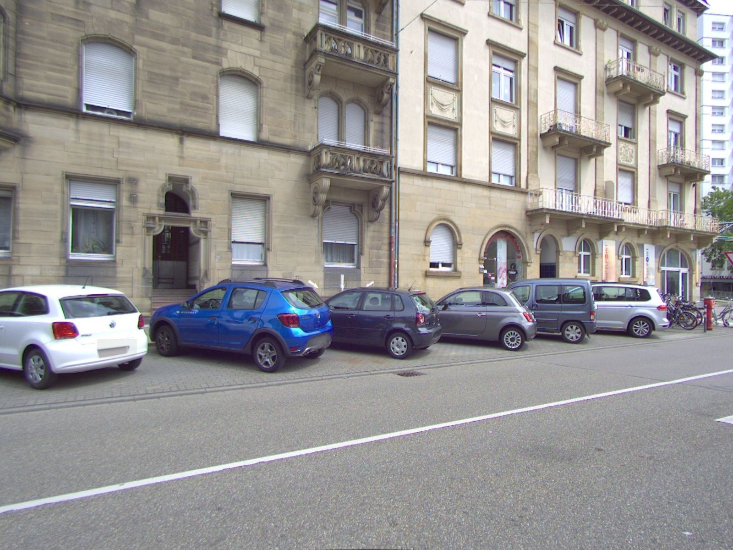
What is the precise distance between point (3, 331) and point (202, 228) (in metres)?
6.96

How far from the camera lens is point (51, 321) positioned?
6.60 meters

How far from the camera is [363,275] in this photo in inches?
637

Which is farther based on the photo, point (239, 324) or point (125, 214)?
point (125, 214)

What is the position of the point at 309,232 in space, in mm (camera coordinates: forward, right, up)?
(15114, -1903, 1359)

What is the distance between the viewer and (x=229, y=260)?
13.9 meters

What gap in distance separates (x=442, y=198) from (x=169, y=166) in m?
10.0

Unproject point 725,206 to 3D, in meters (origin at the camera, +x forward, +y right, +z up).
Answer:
(64.80, 51.86, 9.50)

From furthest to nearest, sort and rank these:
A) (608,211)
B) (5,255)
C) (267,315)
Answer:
(608,211) → (5,255) → (267,315)

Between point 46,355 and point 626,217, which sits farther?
point 626,217

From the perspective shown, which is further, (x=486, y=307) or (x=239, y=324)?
(x=486, y=307)

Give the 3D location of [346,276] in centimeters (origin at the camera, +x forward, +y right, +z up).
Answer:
(1584, -71, -4)

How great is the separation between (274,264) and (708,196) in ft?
268

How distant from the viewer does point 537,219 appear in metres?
20.2

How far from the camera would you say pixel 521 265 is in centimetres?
2062

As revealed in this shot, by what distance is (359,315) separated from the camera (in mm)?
10173

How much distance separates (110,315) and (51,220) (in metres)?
6.20

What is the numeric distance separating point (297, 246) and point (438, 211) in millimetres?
6176

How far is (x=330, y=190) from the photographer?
15.5 meters

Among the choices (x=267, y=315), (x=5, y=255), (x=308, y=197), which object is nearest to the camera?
(x=267, y=315)

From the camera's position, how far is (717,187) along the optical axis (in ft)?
249

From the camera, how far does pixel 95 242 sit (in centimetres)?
1242

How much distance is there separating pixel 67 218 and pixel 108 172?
1578 millimetres
